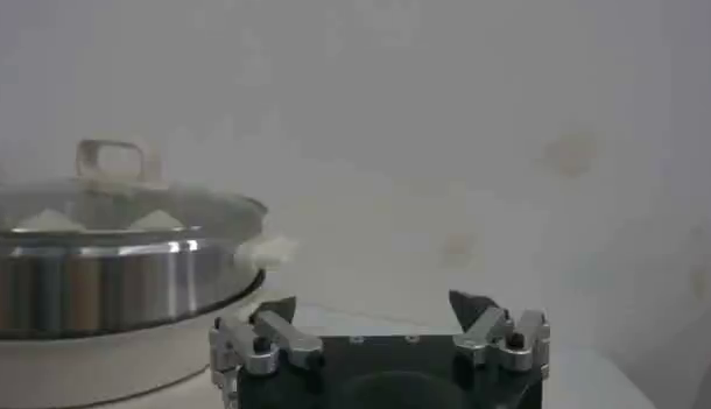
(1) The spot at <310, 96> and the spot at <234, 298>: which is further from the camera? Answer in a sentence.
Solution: The spot at <310, 96> is more distant.
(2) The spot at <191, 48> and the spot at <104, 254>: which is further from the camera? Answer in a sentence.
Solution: The spot at <191, 48> is more distant.
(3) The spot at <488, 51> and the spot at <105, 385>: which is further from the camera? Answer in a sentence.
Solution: The spot at <488, 51> is more distant.
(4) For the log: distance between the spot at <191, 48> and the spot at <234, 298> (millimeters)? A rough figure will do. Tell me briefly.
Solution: Roughly 574 millimetres in a straight line.
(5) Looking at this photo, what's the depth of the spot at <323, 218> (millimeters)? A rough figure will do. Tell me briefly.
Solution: About 689 millimetres from the camera.
